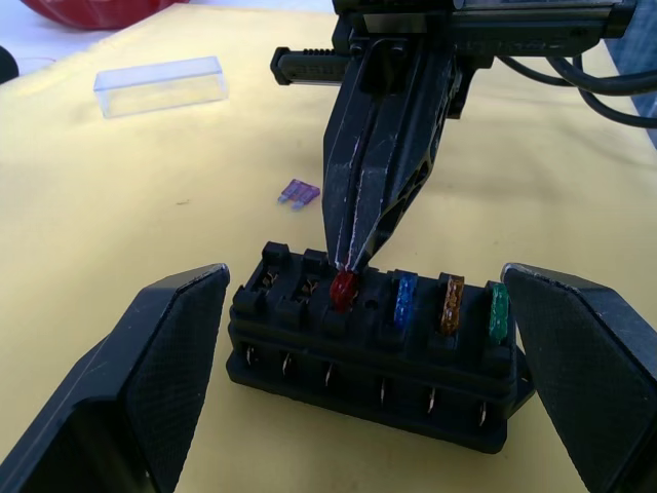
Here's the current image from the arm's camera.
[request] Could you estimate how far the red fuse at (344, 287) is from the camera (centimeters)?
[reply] Its depth is about 12.6 cm.
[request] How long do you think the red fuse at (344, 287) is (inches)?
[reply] About 0.5 in, I think.
